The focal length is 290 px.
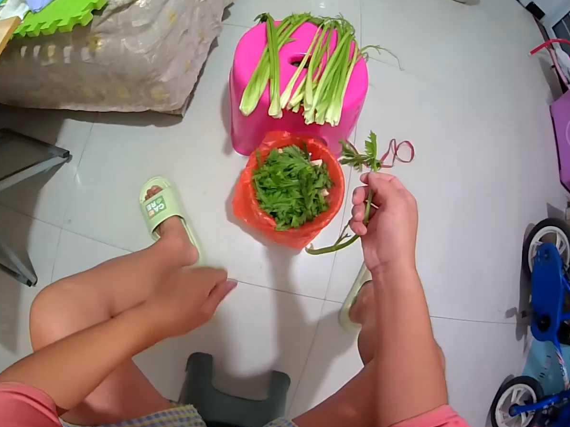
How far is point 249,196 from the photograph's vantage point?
1.964 feet

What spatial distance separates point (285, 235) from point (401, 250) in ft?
1.203

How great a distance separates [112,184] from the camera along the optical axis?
0.758 metres

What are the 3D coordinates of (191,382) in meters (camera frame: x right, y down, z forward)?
(-0.213, 0.419, 0.609)

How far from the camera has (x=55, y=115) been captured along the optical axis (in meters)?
0.697

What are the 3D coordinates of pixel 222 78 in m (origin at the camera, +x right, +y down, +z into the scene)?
(-0.177, -0.411, 0.811)

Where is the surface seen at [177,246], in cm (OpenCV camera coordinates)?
(-24.1, 7.7, 63.3)

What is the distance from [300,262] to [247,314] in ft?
0.674

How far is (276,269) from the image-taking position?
0.784 meters

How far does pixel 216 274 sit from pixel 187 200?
1.555 feet

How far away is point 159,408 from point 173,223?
0.428 metres

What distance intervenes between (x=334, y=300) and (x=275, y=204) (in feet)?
1.157

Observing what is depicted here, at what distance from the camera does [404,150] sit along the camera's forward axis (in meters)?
0.861

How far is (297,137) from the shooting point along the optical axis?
62.3 cm

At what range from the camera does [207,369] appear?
658 mm

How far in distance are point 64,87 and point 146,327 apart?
69.5 cm

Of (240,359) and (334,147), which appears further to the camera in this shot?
(240,359)

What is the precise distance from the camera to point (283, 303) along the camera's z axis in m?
0.772

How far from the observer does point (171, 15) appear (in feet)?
1.477
